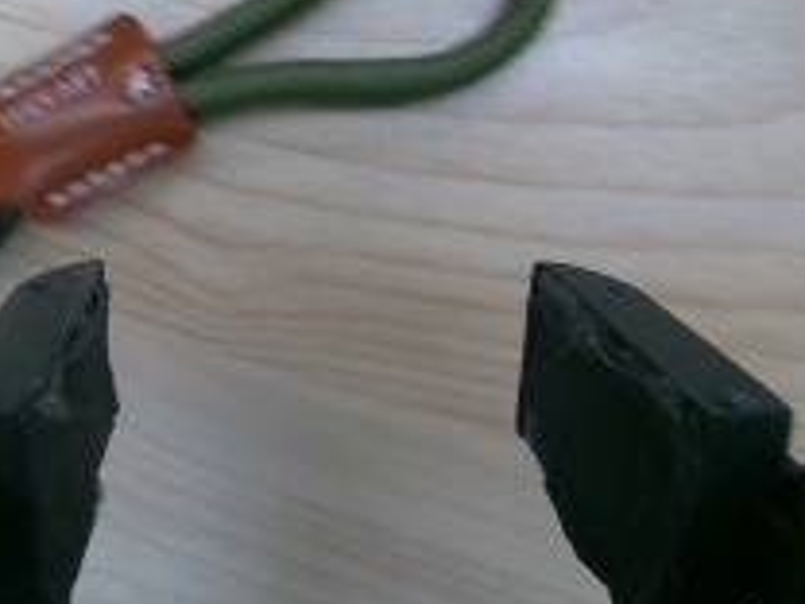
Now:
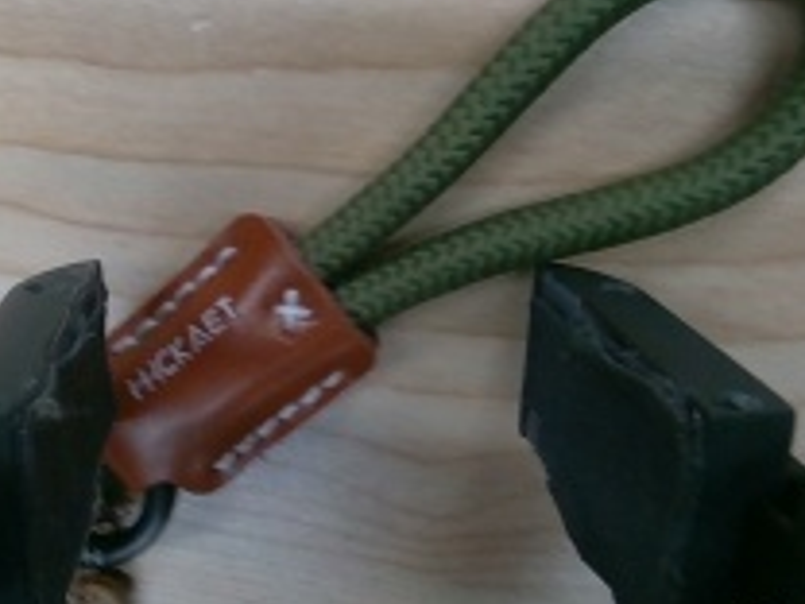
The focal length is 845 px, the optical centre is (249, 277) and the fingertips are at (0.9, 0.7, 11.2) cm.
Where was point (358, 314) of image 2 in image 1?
[187, 103]
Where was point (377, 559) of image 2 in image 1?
[171, 325]
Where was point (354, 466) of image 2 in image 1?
[163, 240]
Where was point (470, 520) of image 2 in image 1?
[246, 299]
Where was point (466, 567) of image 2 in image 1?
[240, 340]
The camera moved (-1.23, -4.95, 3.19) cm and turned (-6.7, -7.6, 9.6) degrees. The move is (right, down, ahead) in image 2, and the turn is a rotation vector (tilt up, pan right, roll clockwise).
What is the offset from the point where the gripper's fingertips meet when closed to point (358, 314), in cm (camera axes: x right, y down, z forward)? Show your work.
In image 1: (187, 103)
Lens distortion: small
Corrected for the turn = (187, 103) rotated by (6.7, 7.6, -9.6) degrees = (261, 2)
Parallax in y = 2 − 314 = -312 px
Pixels from centre = 2 − 277 = -275 px
Depth = (focal length × move down − pixels from centre × move ahead) / parallax = (845 × (-4.95) − (-275) × 3.19) / (-312) = (-4182.75 − (-877.25)) / (-312) = -3305.5 / (-312) = 10.6 cm
Right of the camera = (x − centre x) × depth / focal length = (358 − 249) × 10.6 / 845 = 1.4 cm
Down from the camera = (y − centre y) × depth / focal length = (314 − 277) × 10.6 / 845 = 0.5 cm
From the fingertips = (right, down, depth) − fingertips = (1.4, 0.5, 10.6) − (0.9, 0.7, 11.2) = (0.5, -0.2, -0.6) cm
If I closed now, would that point be between the fingertips? yes
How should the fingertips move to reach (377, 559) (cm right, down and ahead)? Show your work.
In image 1: (171, 325)
Lens distortion: small
Corrected for the turn = (171, 325) rotated by (6.7, 7.6, -9.6) degrees = (284, 229)
Parallax in y = 229 − 559 = -330 px
Pixels from centre = 229 − 277 = -48 px
Depth = (focal length × move down − pixels from centre × move ahead) / parallax = (845 × (-4.95) − (-48) × 3.19) / (-330) = (-4182.75 − (-153.12)) / (-330) = -4029.63 / (-330) = 12.2 cm
Right of the camera = (x − centre x) × depth / focal length = (377 − 249) × 12.2 / 845 = 1.8 cm
Down from the camera = (y − centre y) × depth / focal length = (559 − 277) × 12.2 / 845 = 4.1 cm
From the fingertips = (right, down, depth) − fingertips = (1.8, 4.1, 12.2) − (0.9, 0.7, 11.2) = (0.9, 3.4, 1.0) cm
If I closed now, would that point be between the fingertips? no
